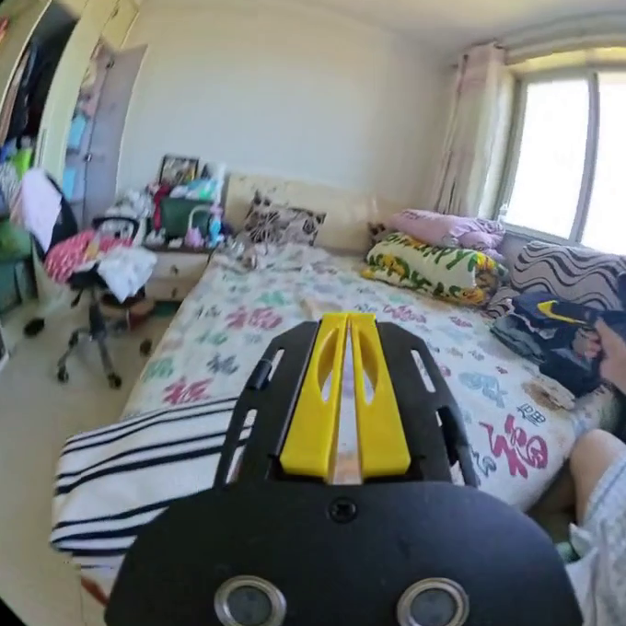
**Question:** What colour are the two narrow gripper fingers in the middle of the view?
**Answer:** Bright yellow

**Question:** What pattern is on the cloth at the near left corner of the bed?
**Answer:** It has dark stripes on a white background.

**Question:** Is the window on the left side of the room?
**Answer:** No, it's on the right side.

**Question:** i need the depth for pixel (501, 414)
In m, please.
**Answer:** about 0.516 metres

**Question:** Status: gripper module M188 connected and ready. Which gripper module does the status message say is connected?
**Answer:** The status message says module M188 is connected.

**Question:** Distance of pixel (420, 414) relative to the bed at (452, 342)? In m, please.
**Answer:** about 0.960 metres

